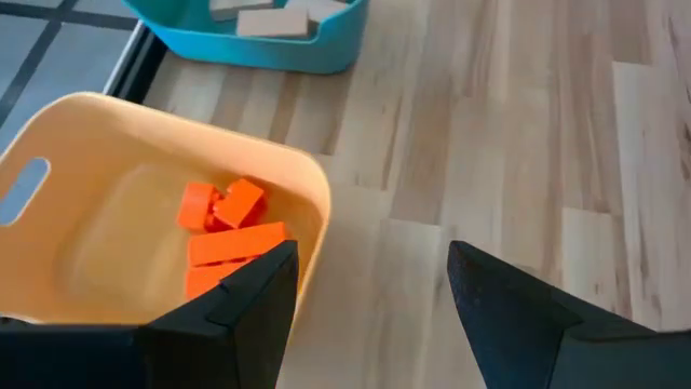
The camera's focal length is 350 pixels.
distance from camera to the spot at pixel 410,89 = 12.0in
the spot at pixel 471,75 depth (from camera) = 12.1in
depth reading for the spot at pixel 94,218 = 10.6in
range to the spot at pixel 239,257 = 9.1in
estimated 3D distance, the spot at pixel 471,75 to the spot at pixel 239,257 = 9.7in
the spot at pixel 568,52 distance from lens = 12.2in
Distance (the spot at pixel 94,137, the spot at pixel 410,89) = 9.8in
